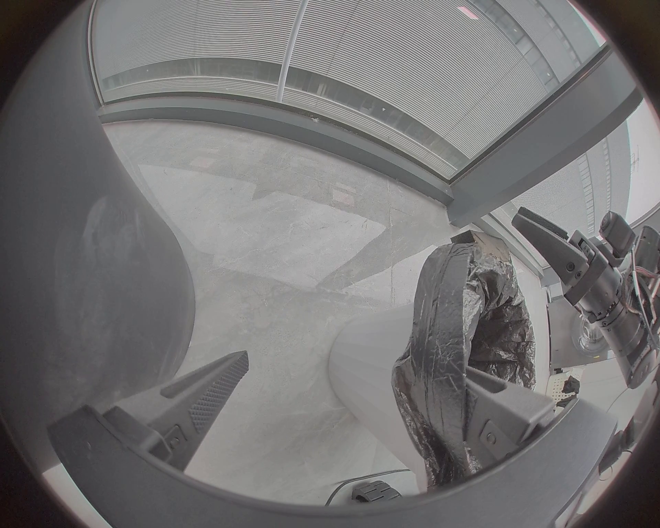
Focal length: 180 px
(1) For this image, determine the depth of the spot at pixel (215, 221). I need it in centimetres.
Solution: about 24.3 centimetres
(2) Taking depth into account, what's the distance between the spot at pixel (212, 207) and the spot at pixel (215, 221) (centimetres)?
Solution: about 2.7 centimetres
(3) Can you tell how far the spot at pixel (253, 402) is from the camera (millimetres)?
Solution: about 229 millimetres
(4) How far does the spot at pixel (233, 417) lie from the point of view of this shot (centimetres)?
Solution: about 20.8 centimetres
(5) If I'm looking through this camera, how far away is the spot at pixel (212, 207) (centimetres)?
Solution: about 24.6 centimetres
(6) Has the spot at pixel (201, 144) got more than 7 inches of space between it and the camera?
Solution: yes
